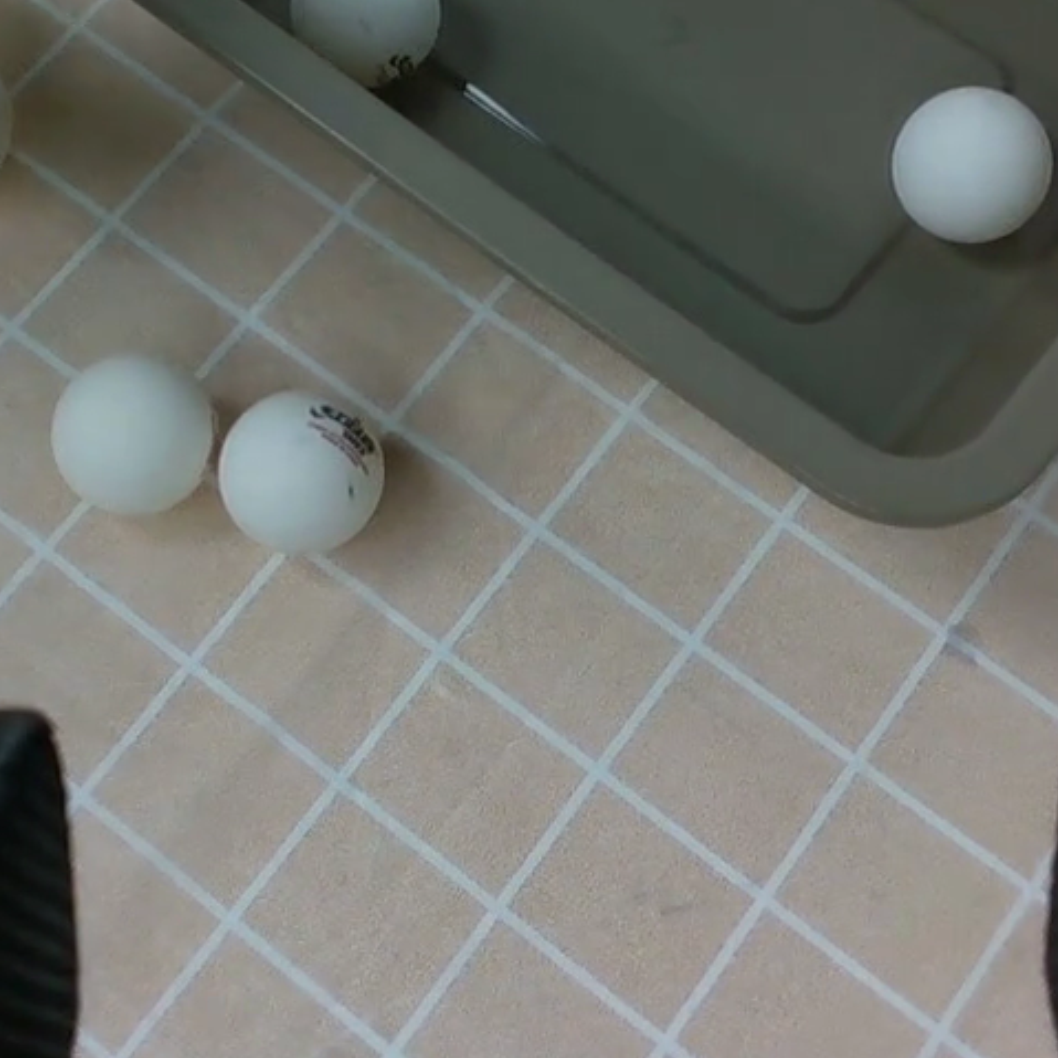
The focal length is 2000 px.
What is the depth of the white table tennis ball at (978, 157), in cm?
50.6
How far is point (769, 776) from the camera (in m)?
0.48
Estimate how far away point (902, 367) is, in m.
0.53
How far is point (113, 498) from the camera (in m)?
0.48
